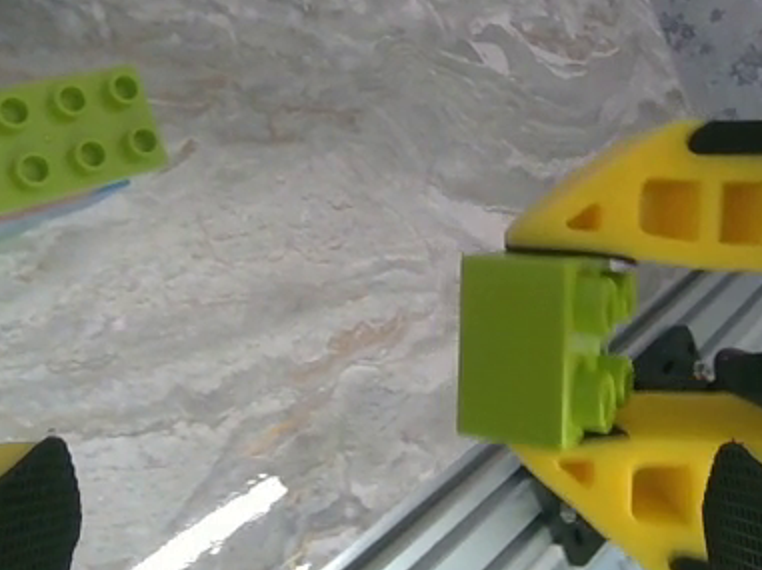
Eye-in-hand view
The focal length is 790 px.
Question: Okay, the lime brick located at (539, 383) versus the green brick located at (1, 153): which one's closer to the camera?
Answer: lime brick

Question: Taking depth into account, what's the distance between the green brick located at (1, 153) and the lime brick located at (539, 383) in millimetres? Number only.
Answer: 149

Question: How broad is the lime brick located at (539, 383) in millimetres? Number only.
Answer: 26

